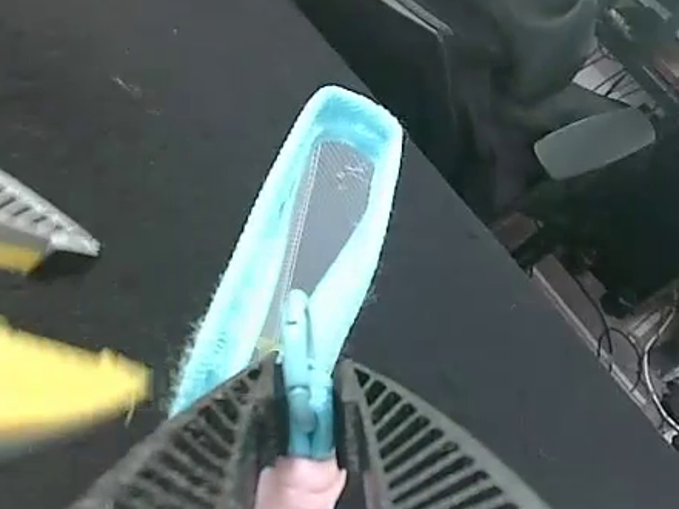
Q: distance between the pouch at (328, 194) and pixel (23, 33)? 13.5 in
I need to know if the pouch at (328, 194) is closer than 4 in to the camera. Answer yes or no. no
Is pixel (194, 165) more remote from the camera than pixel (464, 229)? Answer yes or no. no
